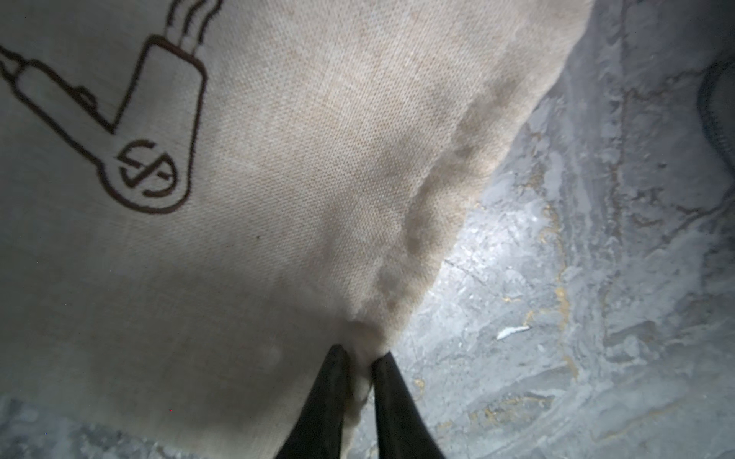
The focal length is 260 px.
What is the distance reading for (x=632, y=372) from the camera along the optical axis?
12.1 cm

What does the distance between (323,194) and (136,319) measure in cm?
7.9

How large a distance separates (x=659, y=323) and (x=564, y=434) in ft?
0.215

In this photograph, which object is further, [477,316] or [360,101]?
[477,316]

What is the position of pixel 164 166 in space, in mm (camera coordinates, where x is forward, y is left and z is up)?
(85, 65, 16)

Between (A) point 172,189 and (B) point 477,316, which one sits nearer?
(A) point 172,189

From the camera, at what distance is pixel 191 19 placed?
0.077 metres

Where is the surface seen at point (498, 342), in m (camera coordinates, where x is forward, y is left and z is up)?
(0.112, -0.059, -0.051)

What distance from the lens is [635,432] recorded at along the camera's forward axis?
12.8cm

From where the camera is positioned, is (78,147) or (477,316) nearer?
(78,147)

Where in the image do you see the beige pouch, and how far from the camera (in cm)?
(278, 158), 8.7 cm

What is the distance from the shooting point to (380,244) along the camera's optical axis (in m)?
0.096

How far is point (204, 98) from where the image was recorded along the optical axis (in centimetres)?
8.2

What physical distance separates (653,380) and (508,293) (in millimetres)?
90

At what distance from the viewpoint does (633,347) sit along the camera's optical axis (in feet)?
0.387

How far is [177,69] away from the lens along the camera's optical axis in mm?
80

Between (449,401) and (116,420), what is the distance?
5.34 inches

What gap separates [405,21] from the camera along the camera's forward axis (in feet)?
0.266
